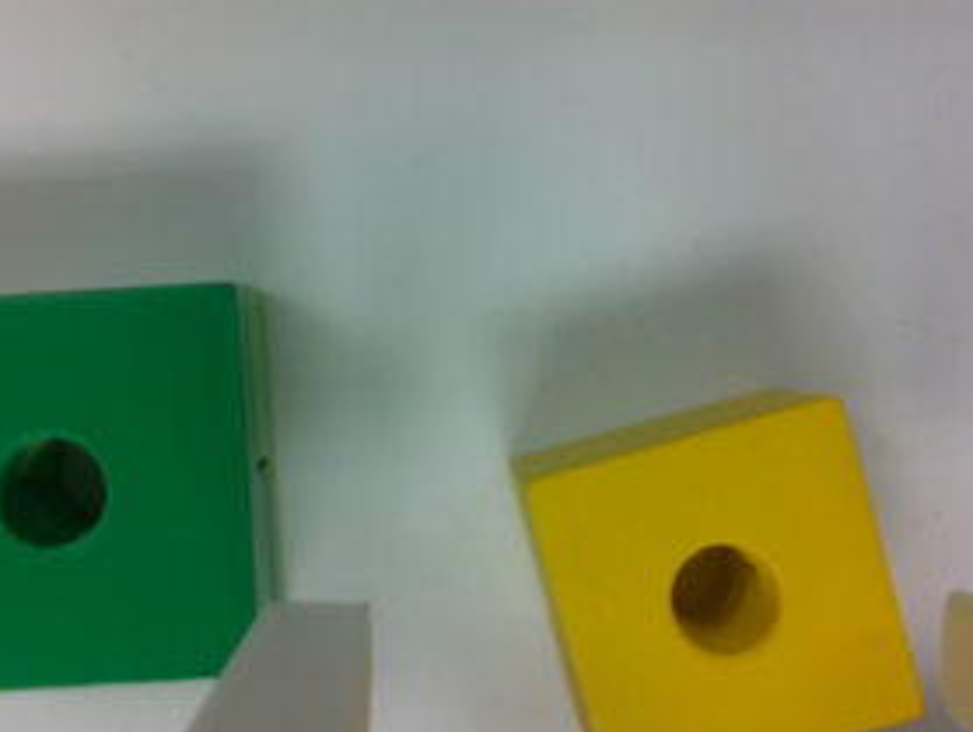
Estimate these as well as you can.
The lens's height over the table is 19.3 cm.
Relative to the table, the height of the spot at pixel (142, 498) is 2.9 cm.
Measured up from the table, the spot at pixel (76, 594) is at 2.9 cm.
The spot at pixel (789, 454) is 2.9 cm above the table.
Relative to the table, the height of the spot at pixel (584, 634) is 2.9 cm.
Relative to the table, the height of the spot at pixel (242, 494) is 2.9 cm.
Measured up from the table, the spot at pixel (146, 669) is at 2.9 cm.
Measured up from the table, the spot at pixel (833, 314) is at 0.0 cm.
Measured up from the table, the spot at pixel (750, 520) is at 2.9 cm.
